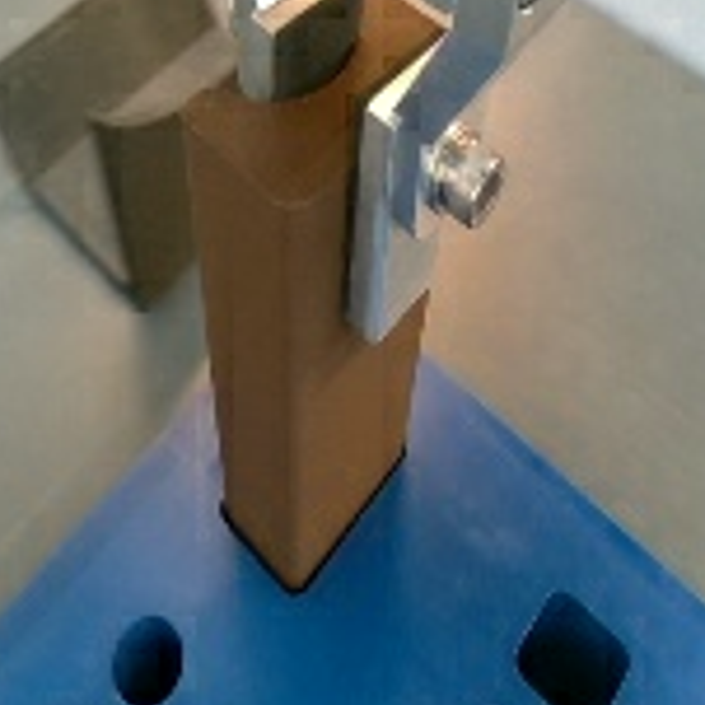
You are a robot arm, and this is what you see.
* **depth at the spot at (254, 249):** 0.137m
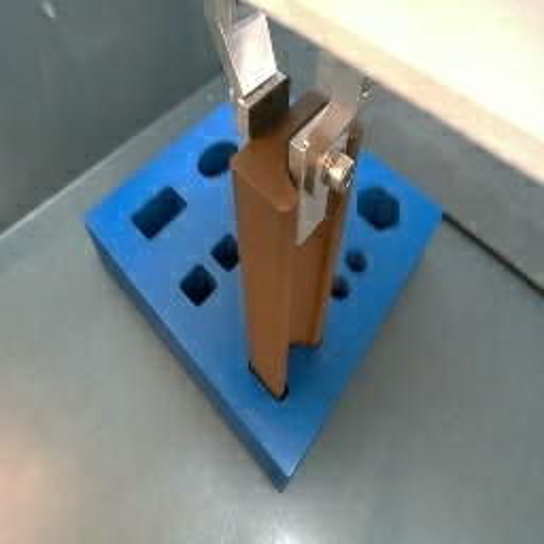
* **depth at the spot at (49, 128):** 0.331m
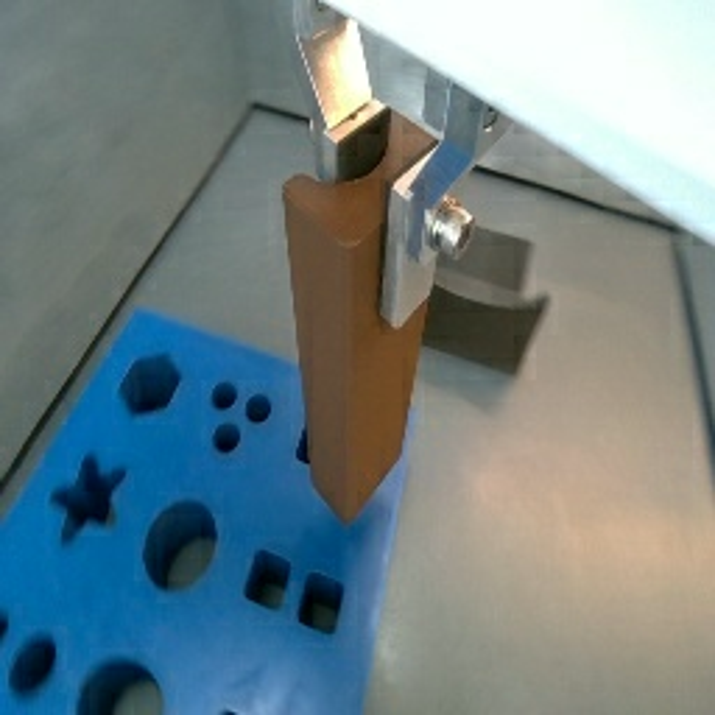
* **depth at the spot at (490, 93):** 0.075m
